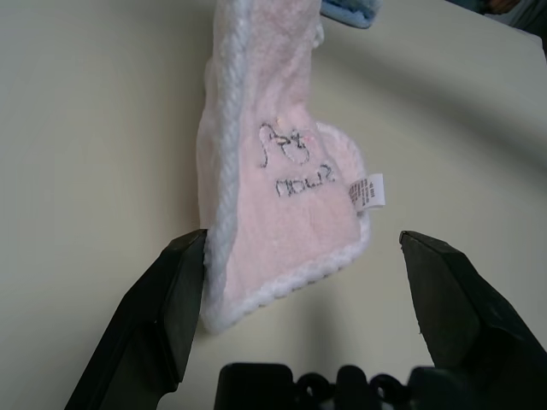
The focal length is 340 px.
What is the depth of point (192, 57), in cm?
30.7
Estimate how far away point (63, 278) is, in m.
0.161
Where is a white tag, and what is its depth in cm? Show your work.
Position in the image: (367, 189)
Edge pixels: (350, 197), (383, 189)
Apparent span = √((383 - 350)² + (197 - 189)²) = 34 px
True span ≈ 2.2 cm
Distance = focal length · true span / apparent span = 340 · 2.2 / 34 = 22.0 cm
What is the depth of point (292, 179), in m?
0.204
